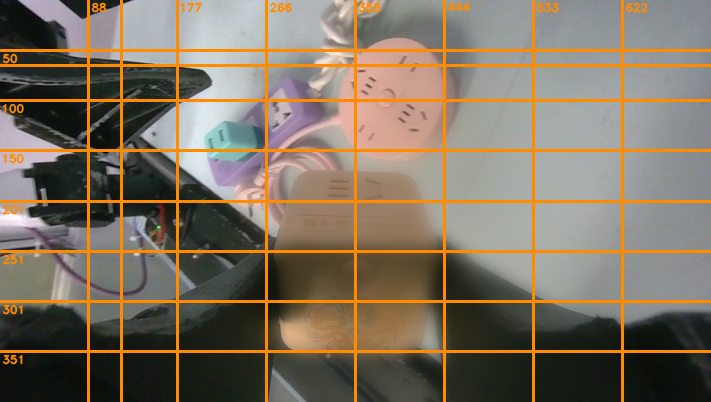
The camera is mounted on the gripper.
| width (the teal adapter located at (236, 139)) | 4.0 cm. |
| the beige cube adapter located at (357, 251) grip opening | 5.4 cm. |
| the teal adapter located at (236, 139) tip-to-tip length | 5.7 cm. |
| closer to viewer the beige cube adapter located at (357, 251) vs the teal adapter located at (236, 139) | The beige cube adapter. |
